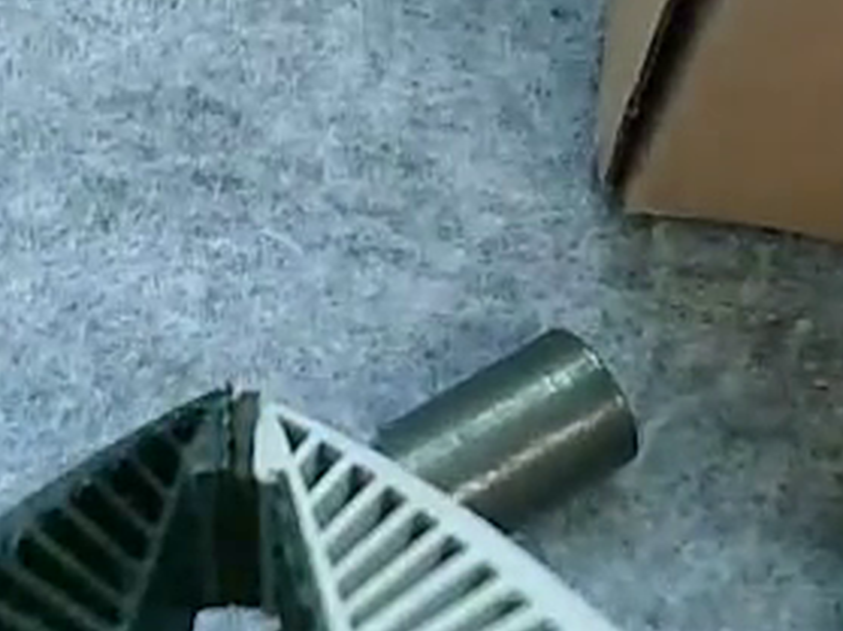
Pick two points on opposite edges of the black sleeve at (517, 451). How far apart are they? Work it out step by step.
Real size ≈ 1.6 cm
Opposite edges: (474, 376), (548, 504)
Size in the image = sqrt((548 - 474)^2 + (504 - 376)^2) = 148 px
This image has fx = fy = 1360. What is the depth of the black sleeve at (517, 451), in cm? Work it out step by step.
Distance from the camera = focal length * real size / size in the image = 1360 * 1.6 / 148 = 14.7 cm
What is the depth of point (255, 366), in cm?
16.7
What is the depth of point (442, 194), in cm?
17.7
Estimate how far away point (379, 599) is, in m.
0.097
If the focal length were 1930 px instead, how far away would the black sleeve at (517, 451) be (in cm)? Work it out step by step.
Distance from the camera = focal length * real size / size in the image = 1930 * 1.6 / 148 = 20.9 cm
